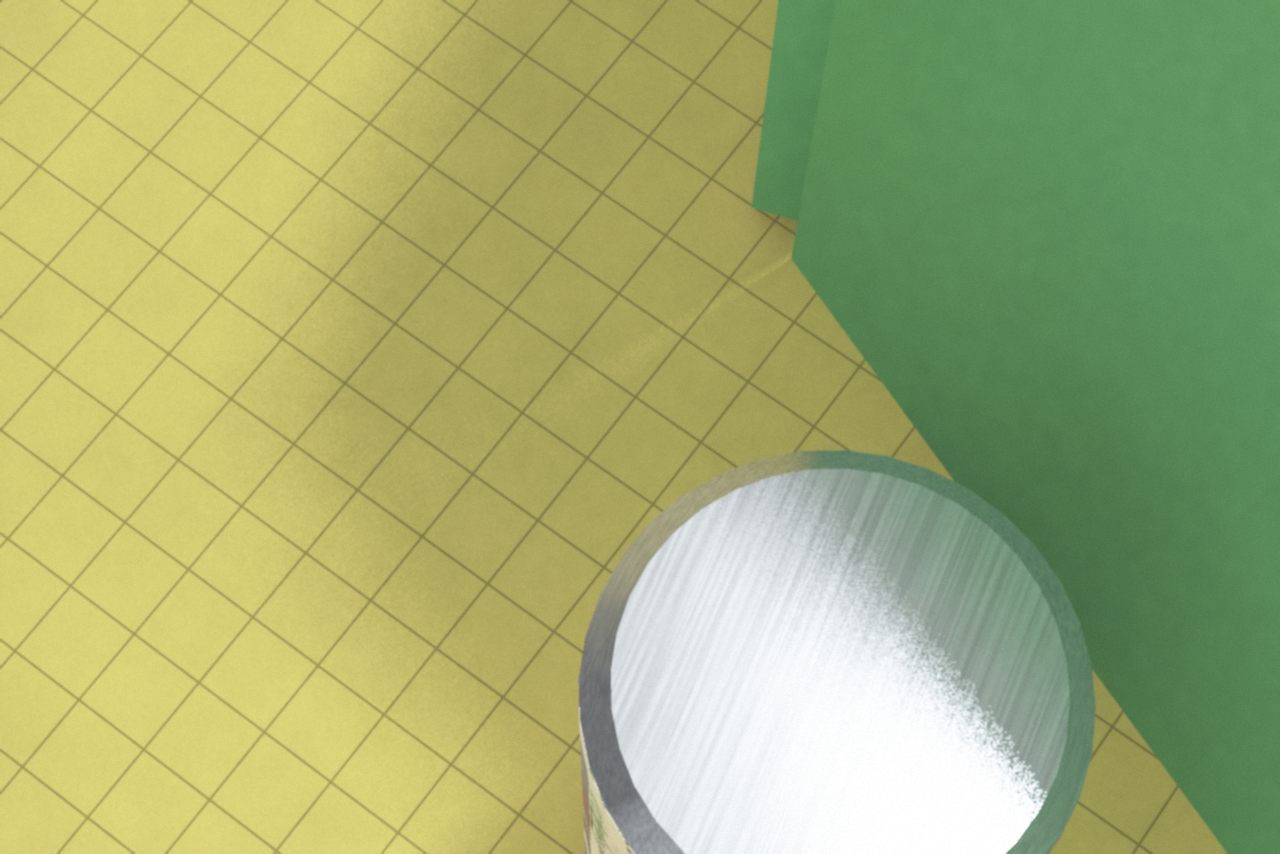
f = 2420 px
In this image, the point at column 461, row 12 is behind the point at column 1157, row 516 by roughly 11.0 cm.
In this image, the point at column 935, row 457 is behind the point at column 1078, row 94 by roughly 13.2 cm.
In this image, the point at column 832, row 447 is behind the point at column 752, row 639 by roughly 13.9 cm.
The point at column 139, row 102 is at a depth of 46.9 cm.
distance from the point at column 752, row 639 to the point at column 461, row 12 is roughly 20.8 cm
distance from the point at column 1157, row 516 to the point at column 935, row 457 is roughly 8.3 cm
